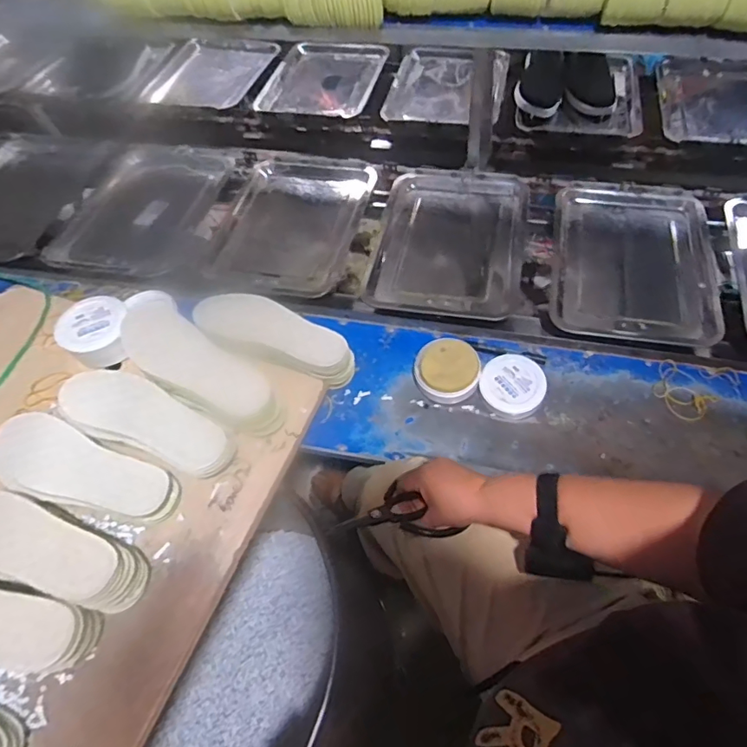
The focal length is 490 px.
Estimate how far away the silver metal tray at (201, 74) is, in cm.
128.7
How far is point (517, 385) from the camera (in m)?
0.76
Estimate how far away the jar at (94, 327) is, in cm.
75.2
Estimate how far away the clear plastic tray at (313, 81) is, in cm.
126.4
